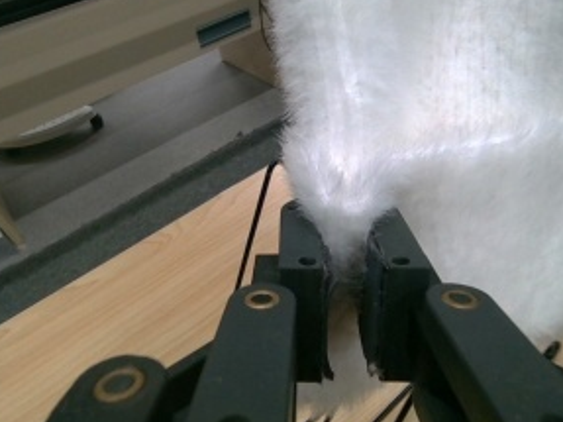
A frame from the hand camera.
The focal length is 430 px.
Input: Which is closer: the point at (x=108, y=14), the point at (x=303, y=53)?
Output: point at (x=303, y=53)
Input: In this image, which is closer: the point at (x=10, y=53) or the point at (x=234, y=28)?
Output: point at (x=10, y=53)
Input: Measure the point at (x=10, y=53) to the point at (x=51, y=220), straight line. Report lengths in meters. Digits only.
Output: 0.53
Input: What depth would a depth sensor at the camera report for the point at (x=222, y=10) in meters? Digits only.
Output: 1.41
Input: Give the 3D distance separating the point at (x=222, y=10) and the point at (x=101, y=224). Report lengths in meters. Digits only.
Output: 0.80
Input: Camera distance of the point at (x=101, y=224) in meters? Digits only.
Output: 1.37
Input: distance camera the point at (x=51, y=220)
Report lengths in meters. Digits only.
Output: 1.39
